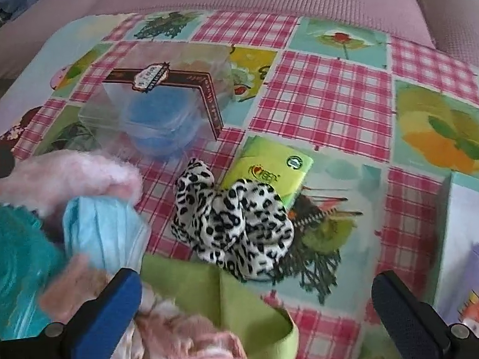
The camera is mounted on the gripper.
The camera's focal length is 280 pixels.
- To shift a zoomed-in viewing window from the green tissue pack over to the pink sock at [67, 178], would the window move left or right?
A) left
B) right
- A
- In a left-right flipped copy of this picture, which side would the pink sock at [67, 178] be on relative to the scrunchie, right or left?
A) right
B) left
- A
- With y measured downward from the top of the image, whose center has the lower y number, the light blue face mask or the green tissue pack?
A) the light blue face mask
B) the green tissue pack
- B
- Someone facing the camera is told to glance toward the light blue face mask. With 12 o'clock straight ahead, should they glance nearer 3 o'clock or 9 o'clock?
A) 9 o'clock
B) 3 o'clock
- B
